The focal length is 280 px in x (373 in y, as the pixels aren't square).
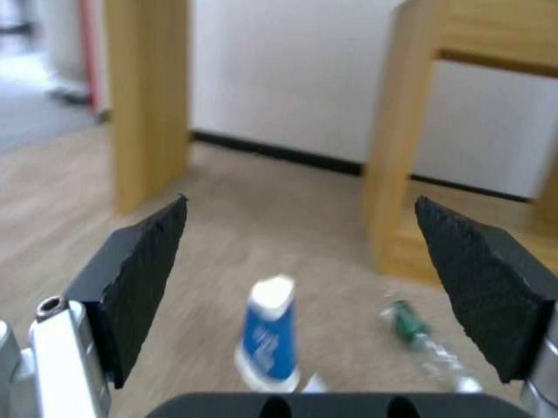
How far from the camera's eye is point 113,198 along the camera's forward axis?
80.1 cm

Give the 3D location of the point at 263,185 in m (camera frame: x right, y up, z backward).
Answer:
(-0.061, 0.064, -1.030)

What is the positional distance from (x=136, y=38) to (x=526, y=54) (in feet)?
2.761

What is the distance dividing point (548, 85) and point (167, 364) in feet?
4.809

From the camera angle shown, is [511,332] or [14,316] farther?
[14,316]

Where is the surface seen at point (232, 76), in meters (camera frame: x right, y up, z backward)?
(-0.208, 0.445, -1.244)

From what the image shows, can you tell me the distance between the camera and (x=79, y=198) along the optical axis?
0.774 metres

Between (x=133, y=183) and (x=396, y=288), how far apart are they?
2.305 feet

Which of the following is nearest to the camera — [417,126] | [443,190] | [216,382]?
[216,382]

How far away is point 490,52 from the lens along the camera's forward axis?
52.8 cm

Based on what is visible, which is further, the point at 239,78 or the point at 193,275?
the point at 239,78

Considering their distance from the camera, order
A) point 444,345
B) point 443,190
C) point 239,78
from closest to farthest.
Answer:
point 444,345 → point 443,190 → point 239,78

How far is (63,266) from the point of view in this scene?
1.823 ft

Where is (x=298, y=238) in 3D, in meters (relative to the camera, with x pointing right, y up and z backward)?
(0.052, -0.063, -0.769)

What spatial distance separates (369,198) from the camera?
0.870 meters

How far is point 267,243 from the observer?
0.727 metres

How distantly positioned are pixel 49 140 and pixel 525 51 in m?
1.503

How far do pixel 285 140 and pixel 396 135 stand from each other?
66.2cm

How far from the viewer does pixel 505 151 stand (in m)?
1.143

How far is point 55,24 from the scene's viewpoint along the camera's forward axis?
1455 millimetres

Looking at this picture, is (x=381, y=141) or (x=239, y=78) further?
(x=239, y=78)

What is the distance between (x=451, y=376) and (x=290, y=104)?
98.9 cm

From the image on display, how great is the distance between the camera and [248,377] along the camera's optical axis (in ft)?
1.381
